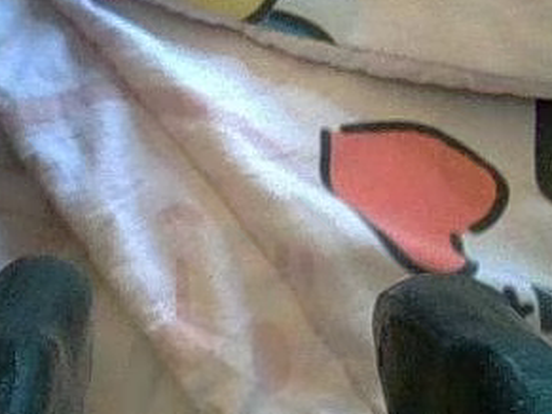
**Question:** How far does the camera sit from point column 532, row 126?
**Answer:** That's 0.27 m.

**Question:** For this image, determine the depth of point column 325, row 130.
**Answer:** Looks like 0.27 m.

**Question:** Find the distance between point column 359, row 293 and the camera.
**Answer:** I'd estimate 0.25 m.

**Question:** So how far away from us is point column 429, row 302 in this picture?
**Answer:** Looks like 0.09 m.

